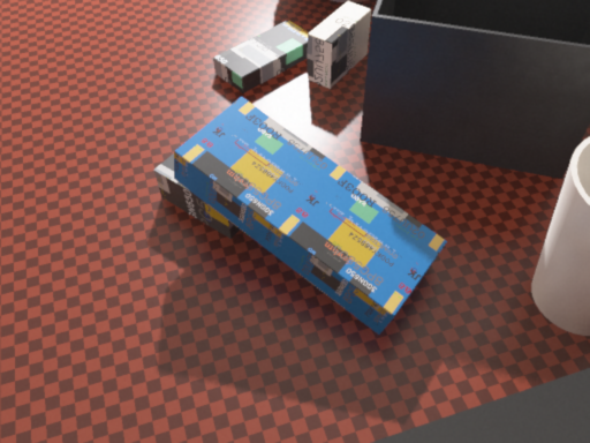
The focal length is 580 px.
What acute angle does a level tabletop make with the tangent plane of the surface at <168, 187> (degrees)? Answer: 90
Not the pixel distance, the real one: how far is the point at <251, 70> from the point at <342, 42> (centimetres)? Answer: 8
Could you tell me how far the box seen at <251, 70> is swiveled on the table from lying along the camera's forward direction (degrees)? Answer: 49
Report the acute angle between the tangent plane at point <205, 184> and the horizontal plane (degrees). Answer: 90
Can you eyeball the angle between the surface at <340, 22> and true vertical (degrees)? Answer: 90
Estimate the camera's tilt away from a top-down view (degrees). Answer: 39
